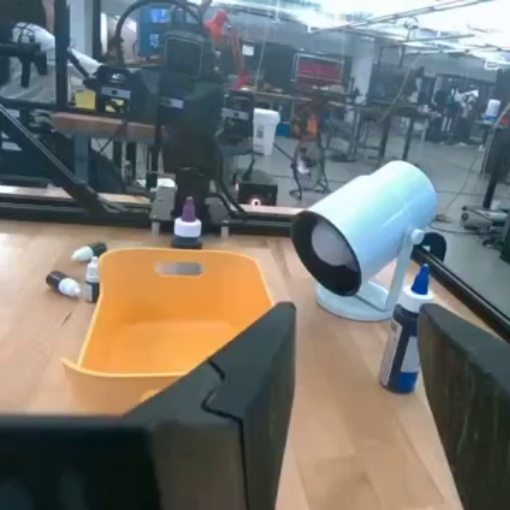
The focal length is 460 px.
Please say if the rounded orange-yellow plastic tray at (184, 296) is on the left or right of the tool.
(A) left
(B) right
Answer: (A) left
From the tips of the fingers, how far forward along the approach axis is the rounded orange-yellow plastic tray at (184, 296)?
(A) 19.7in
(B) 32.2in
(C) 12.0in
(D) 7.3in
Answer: (C) 12.0in
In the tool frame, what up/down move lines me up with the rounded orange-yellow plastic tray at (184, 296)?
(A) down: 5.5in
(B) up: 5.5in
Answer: (A) down: 5.5in
